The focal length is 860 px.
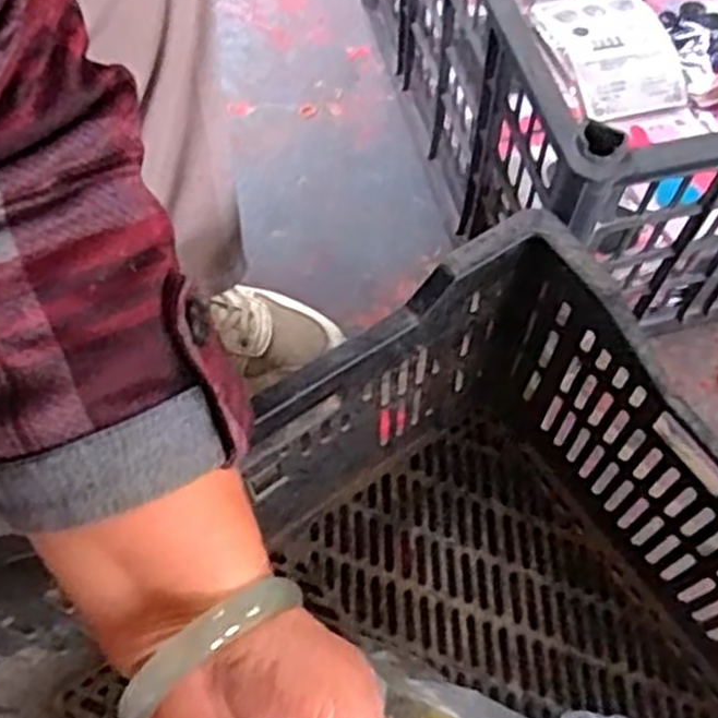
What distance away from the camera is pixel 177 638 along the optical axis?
12.45 inches

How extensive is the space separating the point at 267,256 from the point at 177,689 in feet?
1.59

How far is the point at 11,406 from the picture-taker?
297 mm

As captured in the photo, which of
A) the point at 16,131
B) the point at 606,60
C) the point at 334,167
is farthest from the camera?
the point at 334,167

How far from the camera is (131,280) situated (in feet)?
1.00

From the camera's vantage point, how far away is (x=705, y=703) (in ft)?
1.86

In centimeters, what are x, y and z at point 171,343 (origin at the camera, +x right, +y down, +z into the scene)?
(-6.5, -0.7, 31.0)

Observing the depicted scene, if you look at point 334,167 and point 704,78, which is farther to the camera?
point 334,167

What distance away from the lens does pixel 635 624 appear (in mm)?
593

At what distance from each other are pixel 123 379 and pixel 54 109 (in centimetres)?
9.2

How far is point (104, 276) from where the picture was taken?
300 mm

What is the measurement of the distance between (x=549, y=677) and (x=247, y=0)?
702 millimetres

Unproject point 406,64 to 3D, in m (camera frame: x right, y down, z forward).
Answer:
(0.046, -0.281, 0.797)

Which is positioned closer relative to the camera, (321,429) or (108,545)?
(108,545)

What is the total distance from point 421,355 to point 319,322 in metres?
0.18

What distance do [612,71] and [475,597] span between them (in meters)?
0.42

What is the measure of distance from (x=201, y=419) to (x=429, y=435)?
1.161 ft

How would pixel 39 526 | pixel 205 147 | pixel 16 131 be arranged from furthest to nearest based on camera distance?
1. pixel 205 147
2. pixel 39 526
3. pixel 16 131

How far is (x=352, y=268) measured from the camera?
746 millimetres

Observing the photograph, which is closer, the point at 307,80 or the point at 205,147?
the point at 205,147

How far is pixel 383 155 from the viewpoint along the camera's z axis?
31.13 inches

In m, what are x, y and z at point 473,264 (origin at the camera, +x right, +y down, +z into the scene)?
(0.062, -0.051, 0.452)

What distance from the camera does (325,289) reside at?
0.75 m
